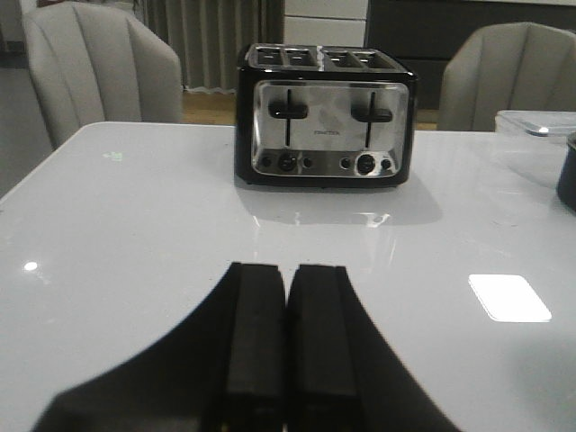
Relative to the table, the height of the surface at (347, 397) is 228 mm.
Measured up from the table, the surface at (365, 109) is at 127 mm.
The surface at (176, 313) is 0 mm above the table.
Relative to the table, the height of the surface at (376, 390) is 228 mm.
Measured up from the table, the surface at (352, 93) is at 148 mm.
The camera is 288 mm above the table.
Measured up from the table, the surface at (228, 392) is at 227 mm.
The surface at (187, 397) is 233 mm above the table.
